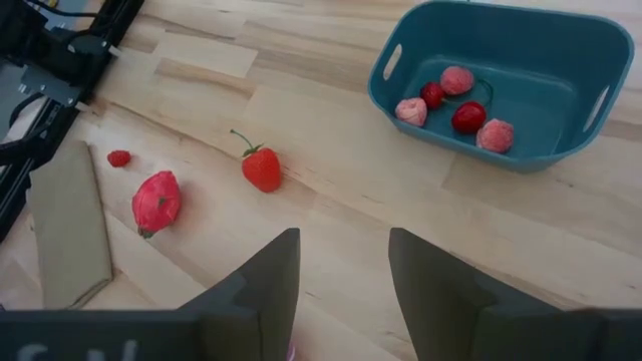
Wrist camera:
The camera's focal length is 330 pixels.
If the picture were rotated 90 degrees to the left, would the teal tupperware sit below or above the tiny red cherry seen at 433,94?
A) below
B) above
B
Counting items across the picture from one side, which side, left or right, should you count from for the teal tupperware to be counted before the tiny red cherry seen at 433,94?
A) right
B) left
A
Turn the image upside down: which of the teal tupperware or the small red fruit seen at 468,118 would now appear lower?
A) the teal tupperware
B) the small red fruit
A
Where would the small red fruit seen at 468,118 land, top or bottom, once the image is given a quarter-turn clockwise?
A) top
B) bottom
B
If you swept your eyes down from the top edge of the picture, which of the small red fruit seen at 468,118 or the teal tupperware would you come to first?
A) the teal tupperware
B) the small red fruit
A
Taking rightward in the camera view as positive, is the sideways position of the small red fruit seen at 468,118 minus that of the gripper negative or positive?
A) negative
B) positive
B
